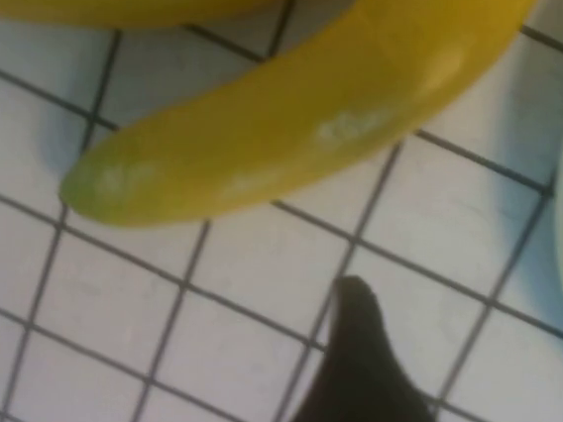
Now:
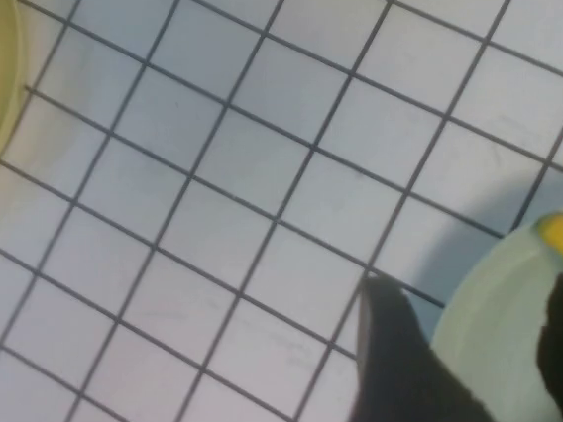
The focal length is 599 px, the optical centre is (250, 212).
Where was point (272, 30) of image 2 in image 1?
out of view
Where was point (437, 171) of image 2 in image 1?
out of view
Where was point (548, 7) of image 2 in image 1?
out of view
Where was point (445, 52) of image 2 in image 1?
out of view
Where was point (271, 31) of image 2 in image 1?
out of view
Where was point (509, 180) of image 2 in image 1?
out of view
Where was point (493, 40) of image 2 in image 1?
out of view
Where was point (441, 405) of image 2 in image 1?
on the gripper
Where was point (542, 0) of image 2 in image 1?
out of view
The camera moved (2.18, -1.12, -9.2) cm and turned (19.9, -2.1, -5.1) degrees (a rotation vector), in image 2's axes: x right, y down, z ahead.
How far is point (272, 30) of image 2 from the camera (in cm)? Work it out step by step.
Match in image 1: out of view, so can't triangulate
Estimated depth ≈ 32.0 cm
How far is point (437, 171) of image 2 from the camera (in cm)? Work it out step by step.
Match in image 1: out of view, so can't triangulate
Estimated depth ≈ 29.3 cm
